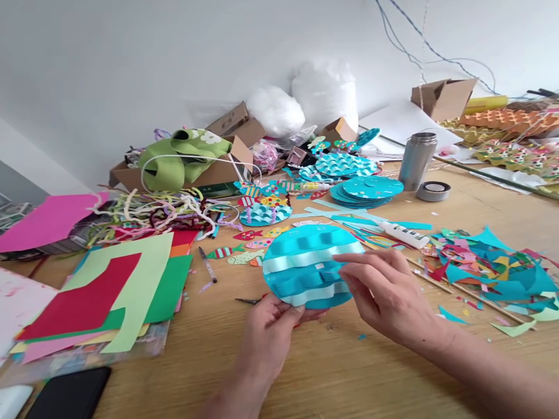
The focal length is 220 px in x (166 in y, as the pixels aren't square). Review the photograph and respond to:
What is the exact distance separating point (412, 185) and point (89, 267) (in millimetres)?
817

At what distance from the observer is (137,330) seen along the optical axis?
0.343 m

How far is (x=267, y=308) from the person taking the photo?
25.6 centimetres

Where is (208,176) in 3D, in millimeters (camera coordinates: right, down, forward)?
(-186, -116, 597)

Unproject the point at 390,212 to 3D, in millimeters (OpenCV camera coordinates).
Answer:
(265, 12, 496)

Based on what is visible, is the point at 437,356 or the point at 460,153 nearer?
the point at 437,356

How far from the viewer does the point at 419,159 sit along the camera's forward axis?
505mm

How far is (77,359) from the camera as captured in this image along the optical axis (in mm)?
333

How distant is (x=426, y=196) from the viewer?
50.5cm

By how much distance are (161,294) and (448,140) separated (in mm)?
1018

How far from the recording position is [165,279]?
42.9 centimetres

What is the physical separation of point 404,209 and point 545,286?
279 millimetres

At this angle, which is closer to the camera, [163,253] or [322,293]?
[322,293]

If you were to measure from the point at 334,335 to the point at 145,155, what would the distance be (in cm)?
56.9

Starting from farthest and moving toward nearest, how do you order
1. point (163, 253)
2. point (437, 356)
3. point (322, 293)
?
point (163, 253) > point (322, 293) > point (437, 356)

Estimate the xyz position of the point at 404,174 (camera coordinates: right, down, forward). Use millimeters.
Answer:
(325, -121, 544)

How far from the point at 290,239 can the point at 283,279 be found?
0.068 m

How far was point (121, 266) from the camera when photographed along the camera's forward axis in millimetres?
488

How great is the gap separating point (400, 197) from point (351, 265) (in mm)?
423

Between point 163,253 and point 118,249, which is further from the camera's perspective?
point 118,249

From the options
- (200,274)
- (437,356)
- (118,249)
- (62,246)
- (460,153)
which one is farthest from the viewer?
(460,153)

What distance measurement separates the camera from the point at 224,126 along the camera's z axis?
950mm

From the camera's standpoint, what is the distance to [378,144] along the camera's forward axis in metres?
0.788
